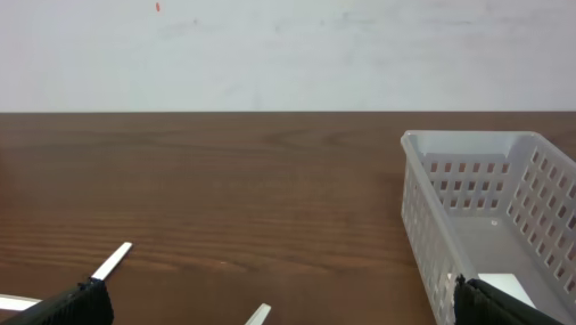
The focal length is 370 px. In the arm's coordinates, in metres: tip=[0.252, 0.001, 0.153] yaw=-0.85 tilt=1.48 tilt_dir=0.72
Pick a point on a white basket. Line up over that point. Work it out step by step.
White basket: pixel (503, 225)
Where the gripper would land: below the image
Gap right in the image ≈ 0.226 m
Gap up in the image ≈ 0.221 m
Image right, in the arm's axes = (cos(yaw), sin(yaw)) = (cos(-0.85), sin(-0.85)) = (0.660, -0.751)
Image up, in the arm's axes = (-sin(yaw), cos(yaw)) = (0.751, 0.660)
Move = gap right × image right + gap up × image up = 0.226 × (0.660, -0.751) + 0.221 × (0.751, 0.660) = (0.315, -0.024) m
Goal = tip + move = (0.252, 0.001) + (0.315, -0.024) = (0.567, -0.023) m
Distance to move = √(0.315² + (-0.024)²) = 0.316 m
Lined up before the move (within 0.02 m)? 0.316 ≥ 0.02, so no
